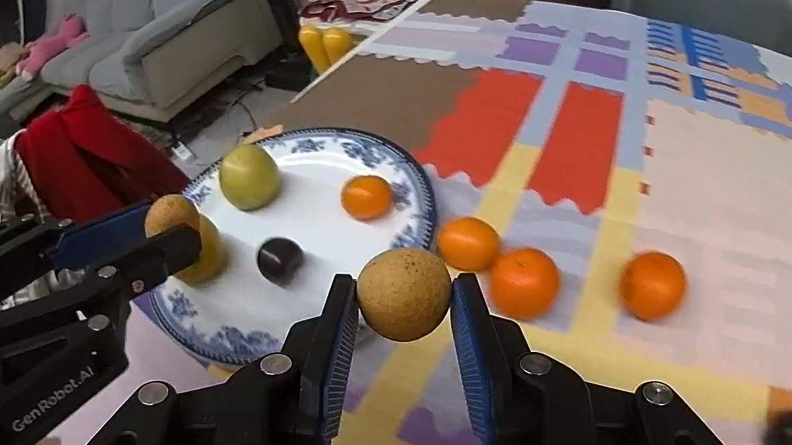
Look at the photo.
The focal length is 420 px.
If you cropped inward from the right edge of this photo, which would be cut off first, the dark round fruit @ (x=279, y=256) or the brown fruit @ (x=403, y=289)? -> the brown fruit
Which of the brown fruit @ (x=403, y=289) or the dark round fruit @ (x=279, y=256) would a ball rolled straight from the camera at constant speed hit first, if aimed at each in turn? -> the brown fruit
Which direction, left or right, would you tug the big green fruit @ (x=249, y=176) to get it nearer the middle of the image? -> right
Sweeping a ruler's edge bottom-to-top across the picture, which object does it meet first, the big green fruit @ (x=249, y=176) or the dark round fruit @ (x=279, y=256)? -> the dark round fruit
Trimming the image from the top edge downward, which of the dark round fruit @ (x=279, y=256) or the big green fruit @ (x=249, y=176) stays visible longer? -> the dark round fruit
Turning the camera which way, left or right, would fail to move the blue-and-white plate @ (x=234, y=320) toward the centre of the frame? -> right
